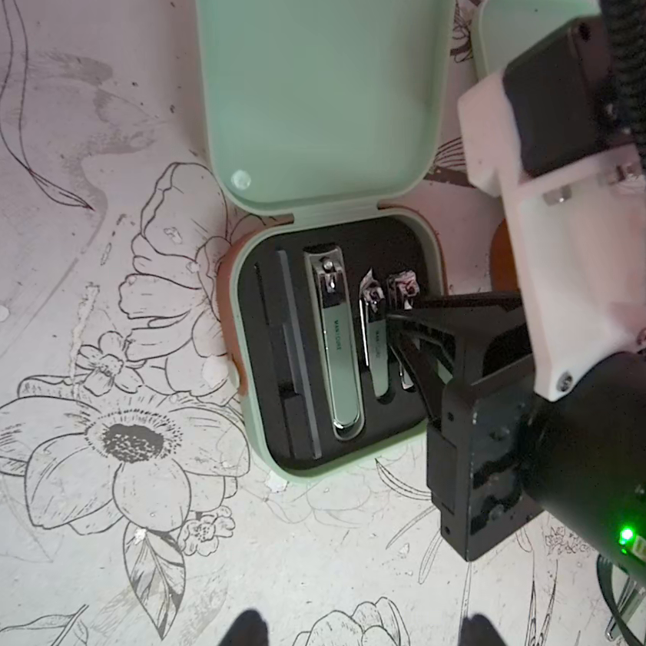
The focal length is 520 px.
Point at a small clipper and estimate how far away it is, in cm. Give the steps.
Position in the image: (323, 261)
Edge pixels: (322, 250), (353, 437)
Span in the image = sqrt((353 - 322)**2 + (437 - 250)**2) = 190 px
Physical span ~ 8.3 cm
Depth = focal length * physical span / span in the image = 520 * 8.3 / 190 = 22.7 cm
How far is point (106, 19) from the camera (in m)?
0.195
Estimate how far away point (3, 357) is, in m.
0.189
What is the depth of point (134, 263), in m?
0.207
